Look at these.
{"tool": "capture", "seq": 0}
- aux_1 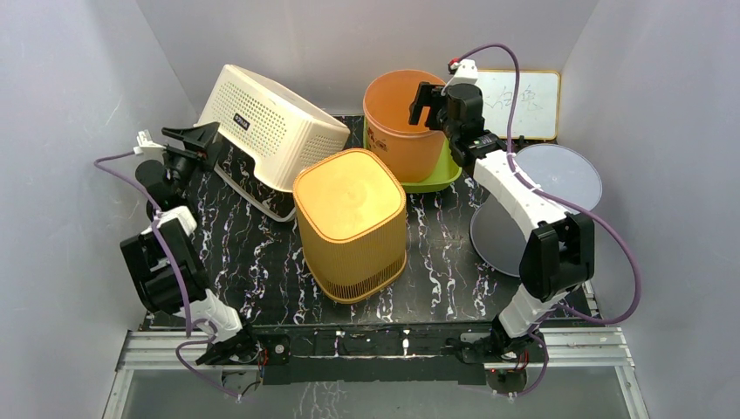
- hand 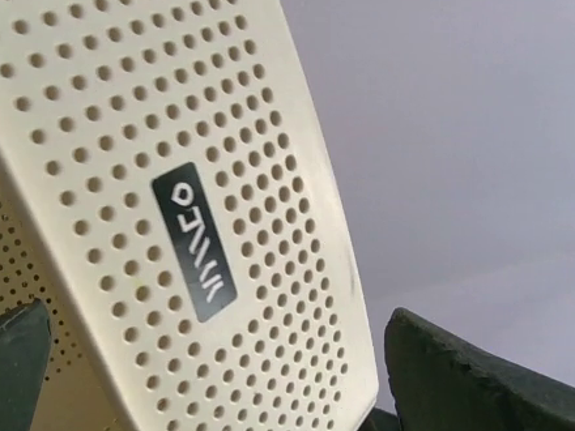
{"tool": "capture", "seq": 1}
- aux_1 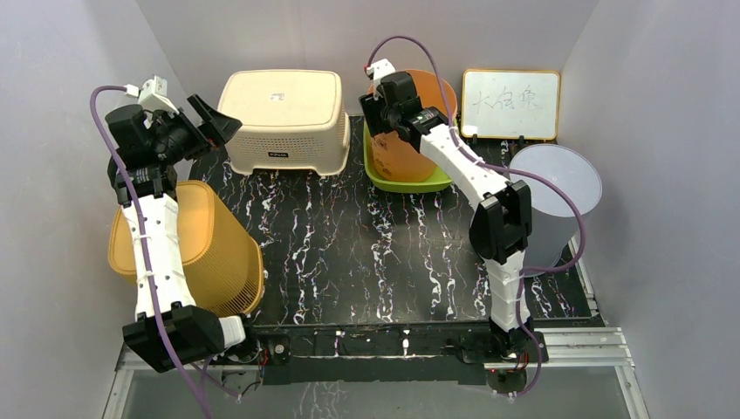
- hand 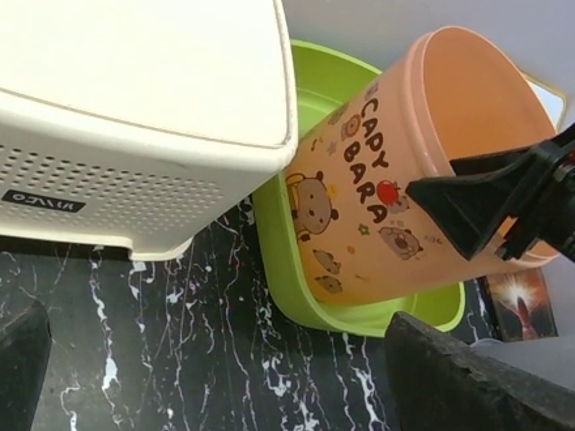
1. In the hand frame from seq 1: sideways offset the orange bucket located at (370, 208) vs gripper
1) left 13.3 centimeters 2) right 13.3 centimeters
2
